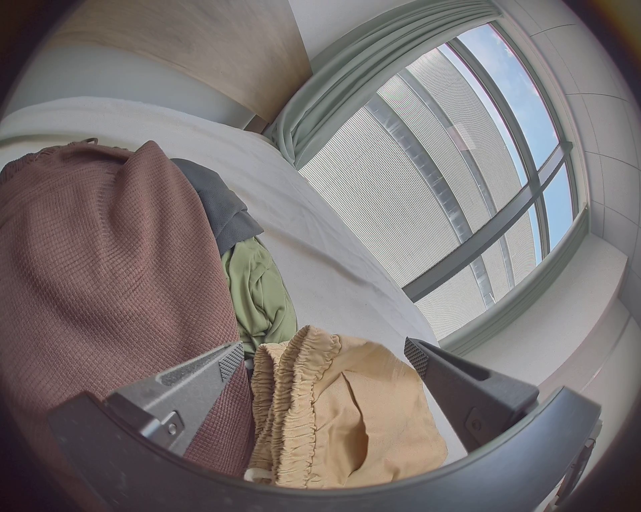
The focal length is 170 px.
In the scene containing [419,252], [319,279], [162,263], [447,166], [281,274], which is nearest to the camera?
[162,263]

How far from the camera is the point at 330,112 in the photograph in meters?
0.769

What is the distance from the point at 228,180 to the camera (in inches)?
11.46

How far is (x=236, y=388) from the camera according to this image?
89mm

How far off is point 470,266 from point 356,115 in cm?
141.8

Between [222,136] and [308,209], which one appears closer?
[222,136]

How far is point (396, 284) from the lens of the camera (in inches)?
45.69

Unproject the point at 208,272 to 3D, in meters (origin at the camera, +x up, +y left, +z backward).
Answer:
(-0.012, 0.084, -0.117)

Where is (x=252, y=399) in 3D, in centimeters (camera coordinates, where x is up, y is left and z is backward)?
(-11.1, 5.2, -10.4)

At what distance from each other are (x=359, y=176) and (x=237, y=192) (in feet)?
3.093

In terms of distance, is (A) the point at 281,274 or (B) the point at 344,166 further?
(B) the point at 344,166

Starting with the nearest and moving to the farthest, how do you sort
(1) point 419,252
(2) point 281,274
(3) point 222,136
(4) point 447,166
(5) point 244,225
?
(5) point 244,225 < (2) point 281,274 < (3) point 222,136 < (4) point 447,166 < (1) point 419,252

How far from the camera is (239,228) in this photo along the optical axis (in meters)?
0.178

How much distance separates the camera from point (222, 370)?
0.065 metres

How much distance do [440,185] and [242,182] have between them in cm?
126.6

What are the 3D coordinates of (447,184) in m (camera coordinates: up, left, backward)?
(0.511, -0.905, -1.004)

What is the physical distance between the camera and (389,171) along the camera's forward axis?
1.010 metres

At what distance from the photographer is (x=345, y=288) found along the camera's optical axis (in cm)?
41.4

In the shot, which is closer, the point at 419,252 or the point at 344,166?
the point at 344,166

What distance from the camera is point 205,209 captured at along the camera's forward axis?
14.3 centimetres

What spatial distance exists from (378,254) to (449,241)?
62.1cm

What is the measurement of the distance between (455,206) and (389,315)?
3.613ft

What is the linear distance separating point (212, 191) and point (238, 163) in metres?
0.286
